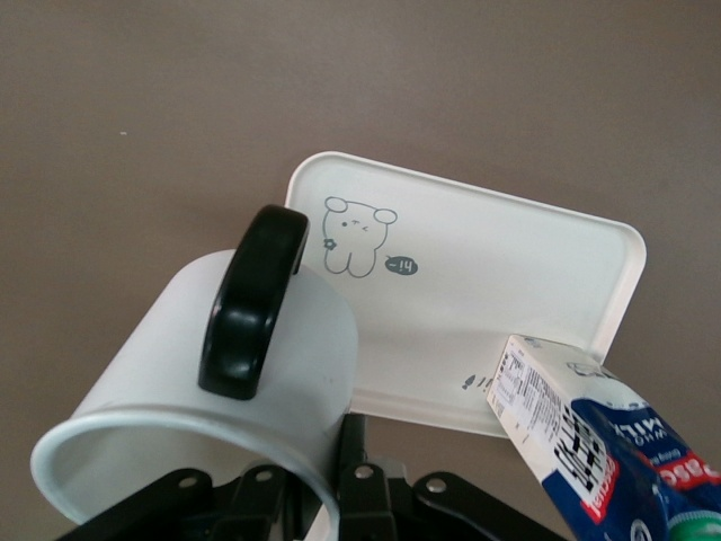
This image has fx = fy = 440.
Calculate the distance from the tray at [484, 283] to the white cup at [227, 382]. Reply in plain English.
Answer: approx 304 mm
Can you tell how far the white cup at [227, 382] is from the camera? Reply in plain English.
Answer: Somewhere near 107 mm.
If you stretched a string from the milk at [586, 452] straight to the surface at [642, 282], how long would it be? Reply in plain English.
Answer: Around 183 mm.
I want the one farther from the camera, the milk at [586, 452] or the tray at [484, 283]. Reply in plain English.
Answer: That would be the tray.
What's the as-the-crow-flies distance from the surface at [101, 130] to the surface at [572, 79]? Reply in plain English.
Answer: They're about 363 mm apart.
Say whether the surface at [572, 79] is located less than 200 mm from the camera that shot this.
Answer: No.
